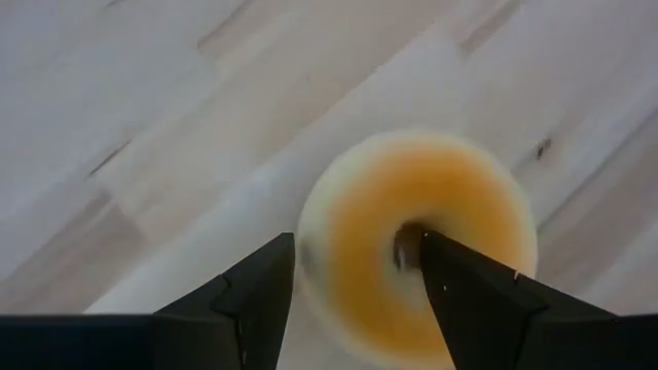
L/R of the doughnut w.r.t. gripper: right
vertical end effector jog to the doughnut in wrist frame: up by 17 mm
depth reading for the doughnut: 122 mm
